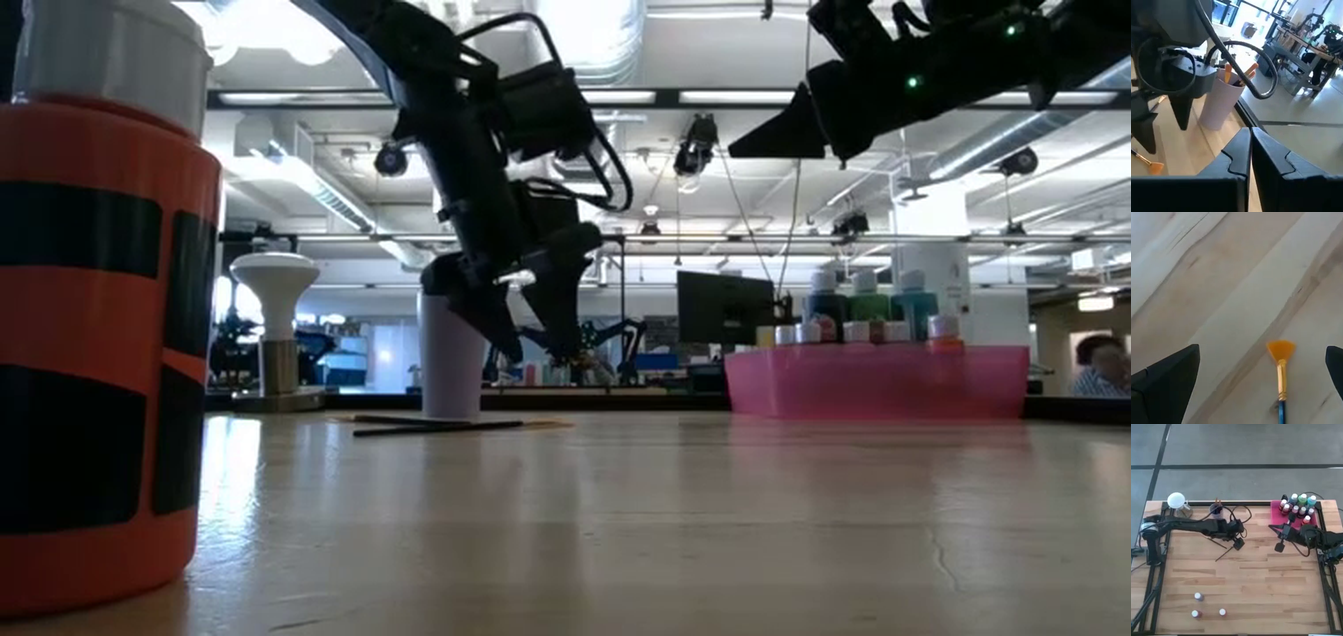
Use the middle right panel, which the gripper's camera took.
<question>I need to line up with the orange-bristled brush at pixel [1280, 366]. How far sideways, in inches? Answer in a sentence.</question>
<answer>Taken left-right from the claw, the orange-bristled brush at pixel [1280, 366] is located 0.7 in to the right.</answer>
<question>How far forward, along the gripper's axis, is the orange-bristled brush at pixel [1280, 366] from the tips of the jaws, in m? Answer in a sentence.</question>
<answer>The approach depth from the fingertips to the orange-bristled brush at pixel [1280, 366] is about 0.040 m.</answer>
